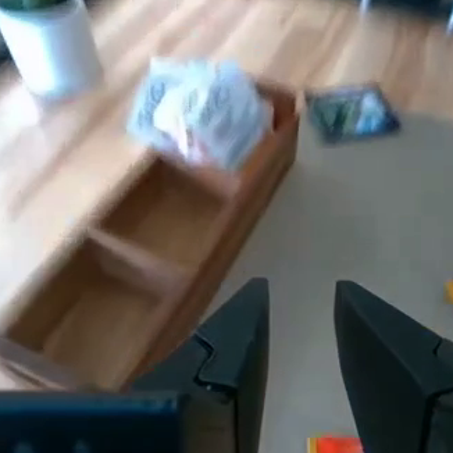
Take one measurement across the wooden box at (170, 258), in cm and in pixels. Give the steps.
Physical size ≈ 8.4 cm
Edge pixels: (115, 201), (209, 299)
Size in pixels = √((209 − 115)² + (299 − 201)²) = 136 px
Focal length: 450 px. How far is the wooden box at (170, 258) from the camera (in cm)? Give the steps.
Distance from the camera = focal length × physical size / size in pixels = 450 × 8.4 / 136 = 27.8 cm
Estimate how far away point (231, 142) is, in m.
0.308
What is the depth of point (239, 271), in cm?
30.7
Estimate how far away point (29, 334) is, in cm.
24.2
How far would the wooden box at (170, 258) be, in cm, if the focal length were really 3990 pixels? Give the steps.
Distance from the camera = focal length × physical size / size in pixels = 3990 × 8.4 / 136 = 246.4 cm
